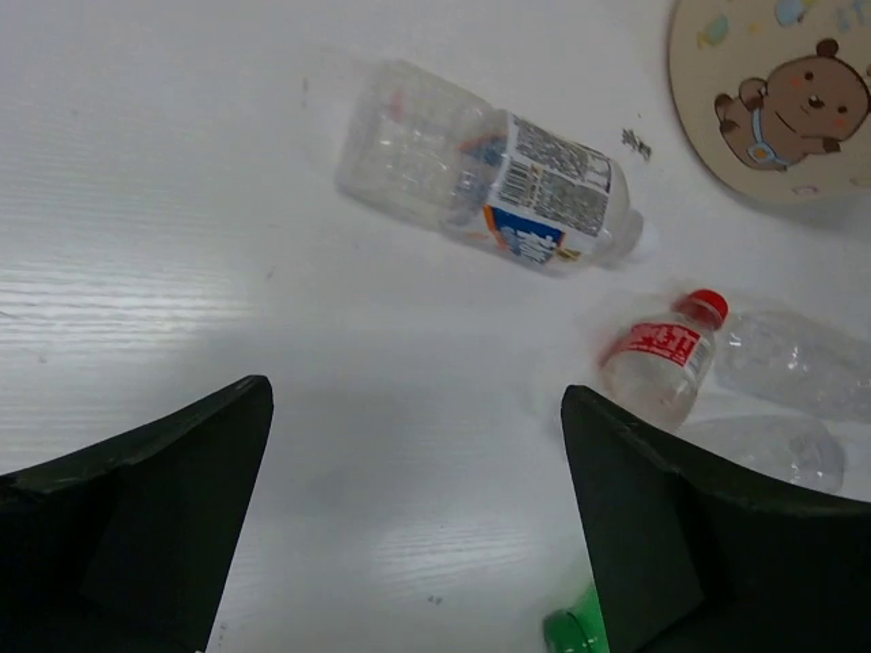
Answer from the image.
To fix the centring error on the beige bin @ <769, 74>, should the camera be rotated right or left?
Right

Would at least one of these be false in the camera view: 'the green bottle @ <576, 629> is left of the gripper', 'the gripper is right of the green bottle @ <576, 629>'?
Yes

